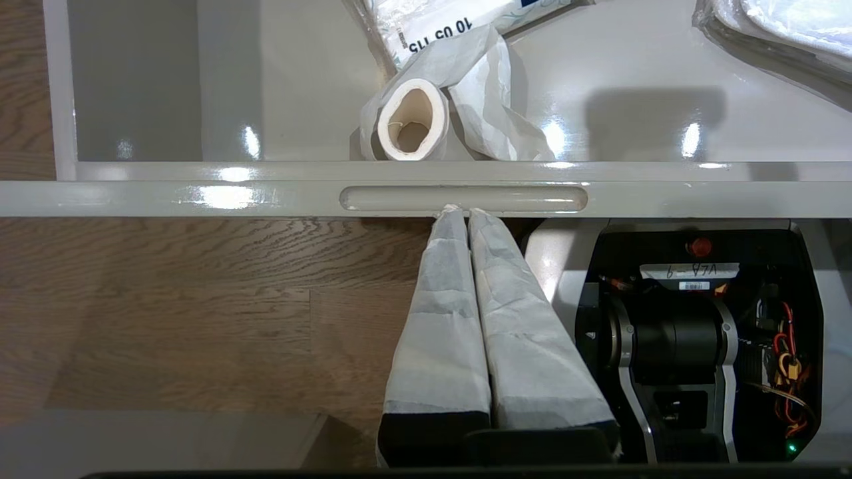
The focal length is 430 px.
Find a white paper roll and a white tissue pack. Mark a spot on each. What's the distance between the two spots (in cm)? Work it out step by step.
White paper roll: pixel (413, 127), depth: about 35.0 cm
White tissue pack: pixel (415, 22), depth: about 37.6 cm
Gap in the image plane: about 10.0 cm
Depth gap = 37.6 - 35.0 = 2.6 cm
Total distance = sqrt(gap in the image plane^2 + depth gap^2) = sqrt(10.0^2 + 2.6^2) = 10.3 cm
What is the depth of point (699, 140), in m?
0.42
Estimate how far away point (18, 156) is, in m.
0.83
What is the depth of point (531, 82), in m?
0.42
